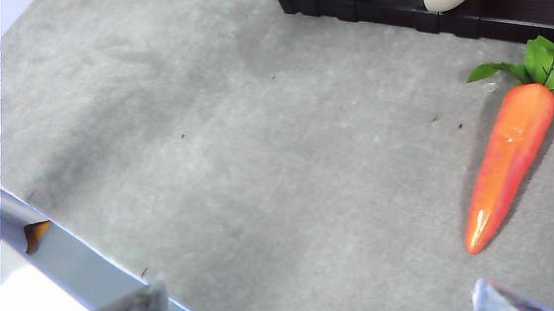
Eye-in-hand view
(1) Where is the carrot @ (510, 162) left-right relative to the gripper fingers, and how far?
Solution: It's 5.5 in right.
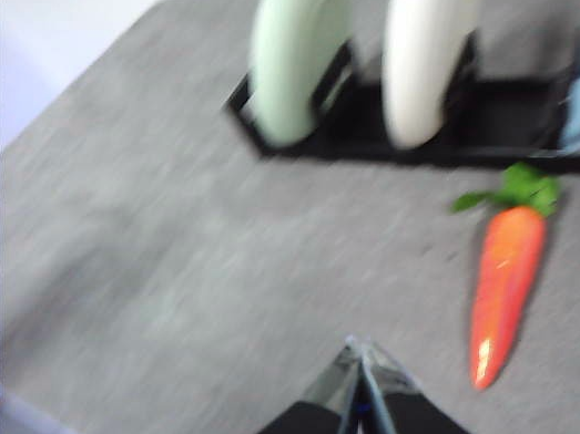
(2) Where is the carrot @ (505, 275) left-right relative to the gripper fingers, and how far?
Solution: It's 4.1 in right.
